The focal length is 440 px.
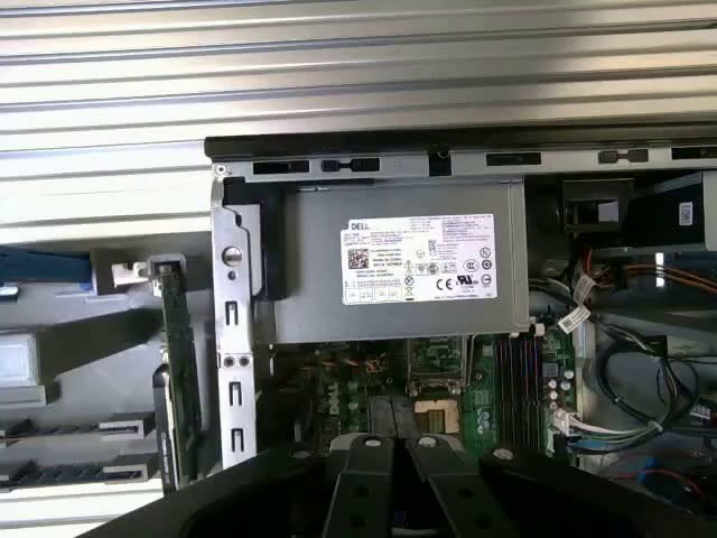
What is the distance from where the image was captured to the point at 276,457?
104 millimetres

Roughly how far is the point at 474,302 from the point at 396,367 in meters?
0.157

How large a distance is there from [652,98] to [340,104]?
26.5cm

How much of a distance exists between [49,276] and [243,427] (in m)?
0.190

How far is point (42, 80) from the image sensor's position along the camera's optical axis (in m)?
0.373

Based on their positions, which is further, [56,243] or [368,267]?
[56,243]

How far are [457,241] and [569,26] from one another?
0.894ft

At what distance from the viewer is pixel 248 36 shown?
1.219ft

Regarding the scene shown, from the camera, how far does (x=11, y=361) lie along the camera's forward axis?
23.4cm

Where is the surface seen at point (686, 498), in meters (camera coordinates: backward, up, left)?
(-0.336, -0.172, -0.251)

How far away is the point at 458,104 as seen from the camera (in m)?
0.372

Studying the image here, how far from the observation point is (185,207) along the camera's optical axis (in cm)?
37.5

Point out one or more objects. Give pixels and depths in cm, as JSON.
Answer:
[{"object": "ram", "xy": [177, 370], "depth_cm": 30.9}]

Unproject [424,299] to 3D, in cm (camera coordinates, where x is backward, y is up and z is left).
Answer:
(-22.4, -1.3, -3.3)

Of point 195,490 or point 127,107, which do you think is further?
point 127,107

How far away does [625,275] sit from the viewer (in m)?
0.351

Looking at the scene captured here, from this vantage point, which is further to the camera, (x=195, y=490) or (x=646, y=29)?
(x=646, y=29)

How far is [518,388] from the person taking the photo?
0.365 meters
